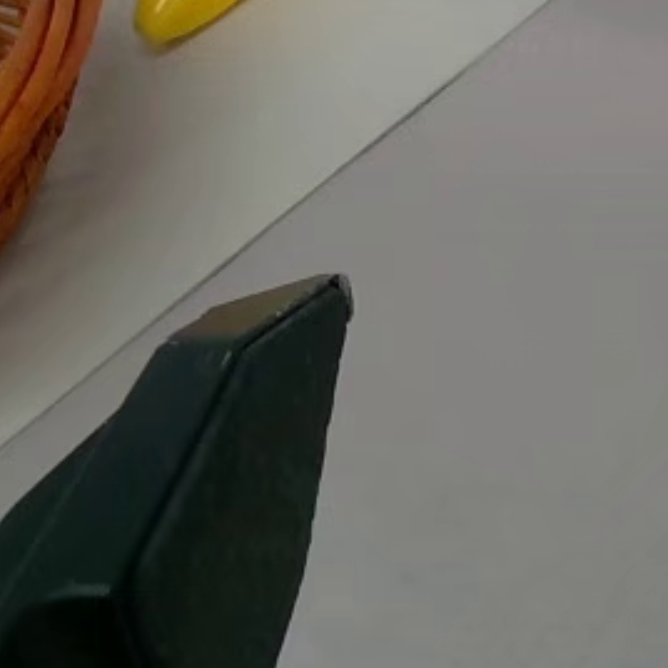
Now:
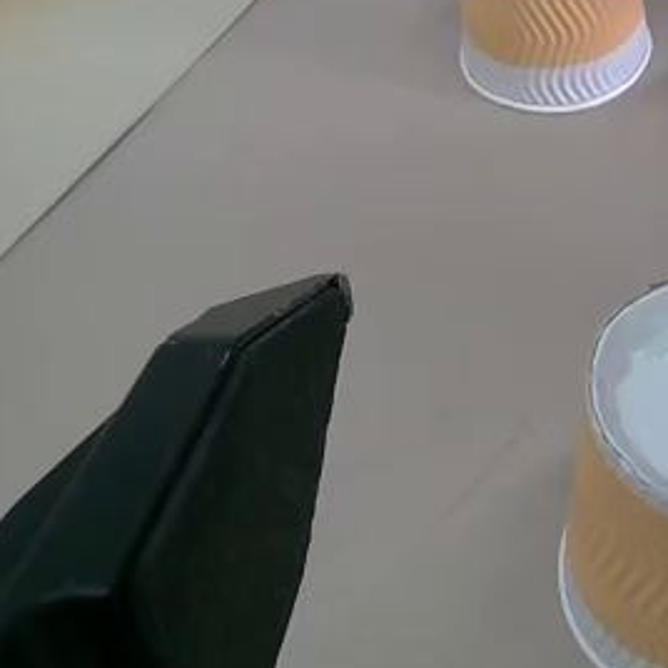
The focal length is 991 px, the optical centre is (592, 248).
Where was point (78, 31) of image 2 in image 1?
out of view
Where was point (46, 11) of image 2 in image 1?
out of view
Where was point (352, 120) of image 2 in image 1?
out of view
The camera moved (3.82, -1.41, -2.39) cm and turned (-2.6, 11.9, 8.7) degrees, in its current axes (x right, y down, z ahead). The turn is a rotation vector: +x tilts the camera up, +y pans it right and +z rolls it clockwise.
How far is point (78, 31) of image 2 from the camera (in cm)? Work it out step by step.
In image 1: out of view, so can't triangulate
Estimated depth ≈ 38.3 cm
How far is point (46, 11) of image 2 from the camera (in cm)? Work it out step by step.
In image 1: out of view, so can't triangulate
Estimated depth ≈ 39.2 cm
